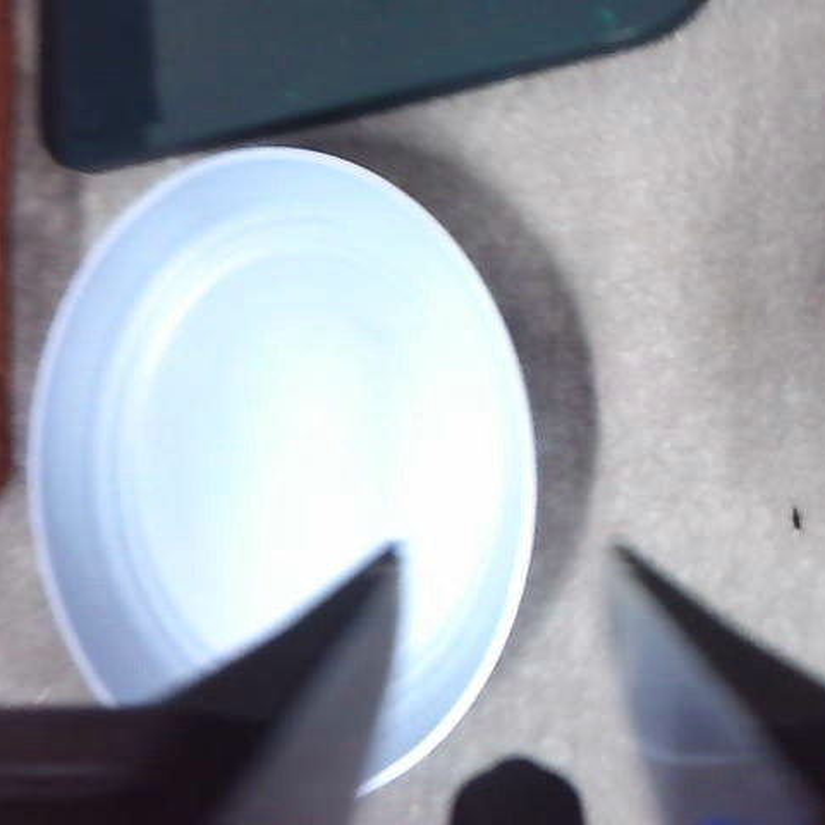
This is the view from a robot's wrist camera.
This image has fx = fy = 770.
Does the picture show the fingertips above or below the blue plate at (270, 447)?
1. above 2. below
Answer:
2
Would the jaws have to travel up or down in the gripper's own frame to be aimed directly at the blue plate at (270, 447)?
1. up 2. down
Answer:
2
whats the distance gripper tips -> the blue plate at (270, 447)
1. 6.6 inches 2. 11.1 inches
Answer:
1
